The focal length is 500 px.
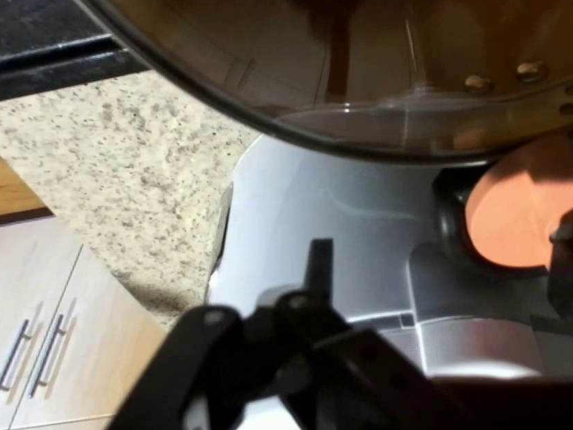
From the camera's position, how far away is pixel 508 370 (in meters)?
0.19

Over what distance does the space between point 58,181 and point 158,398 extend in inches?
15.59

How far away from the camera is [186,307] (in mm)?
592

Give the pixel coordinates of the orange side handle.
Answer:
(512,223)

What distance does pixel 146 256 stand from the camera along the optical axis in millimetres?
522

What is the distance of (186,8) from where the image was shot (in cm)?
13.6

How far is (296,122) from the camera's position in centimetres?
14.6

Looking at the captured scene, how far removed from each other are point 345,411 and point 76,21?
0.892 ft

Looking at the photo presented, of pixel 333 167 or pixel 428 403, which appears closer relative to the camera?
pixel 428 403

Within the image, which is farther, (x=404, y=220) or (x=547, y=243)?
(x=404, y=220)

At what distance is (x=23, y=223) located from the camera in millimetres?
1702

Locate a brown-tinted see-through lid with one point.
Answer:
[386, 90]

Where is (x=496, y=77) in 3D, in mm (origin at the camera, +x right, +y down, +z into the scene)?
(72, -47, 165)

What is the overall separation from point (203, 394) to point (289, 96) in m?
0.09

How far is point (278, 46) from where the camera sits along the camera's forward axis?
0.501 ft

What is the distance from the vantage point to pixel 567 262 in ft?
0.46

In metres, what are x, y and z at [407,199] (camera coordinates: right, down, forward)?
(0.064, -0.008, 0.259)

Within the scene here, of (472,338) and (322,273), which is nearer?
(322,273)

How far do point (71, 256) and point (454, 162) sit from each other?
1.52 metres
